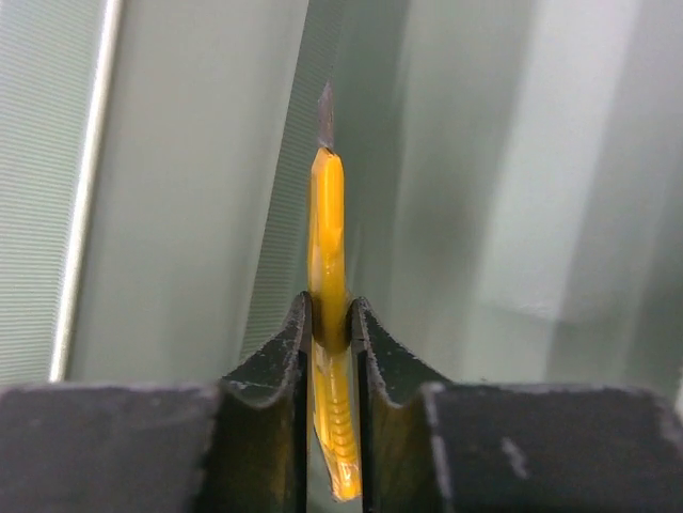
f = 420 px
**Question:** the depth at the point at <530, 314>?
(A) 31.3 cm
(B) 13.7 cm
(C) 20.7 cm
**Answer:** B

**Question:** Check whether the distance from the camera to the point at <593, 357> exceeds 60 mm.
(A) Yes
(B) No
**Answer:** A

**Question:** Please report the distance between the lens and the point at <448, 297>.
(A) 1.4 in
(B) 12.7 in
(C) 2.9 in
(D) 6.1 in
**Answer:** D

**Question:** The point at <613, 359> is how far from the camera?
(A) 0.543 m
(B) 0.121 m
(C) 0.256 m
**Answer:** B

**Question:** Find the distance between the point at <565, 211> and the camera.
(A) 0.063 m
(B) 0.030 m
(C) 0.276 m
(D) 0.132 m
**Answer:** D

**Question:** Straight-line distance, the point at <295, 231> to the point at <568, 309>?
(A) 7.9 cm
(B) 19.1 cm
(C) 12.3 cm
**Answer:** C

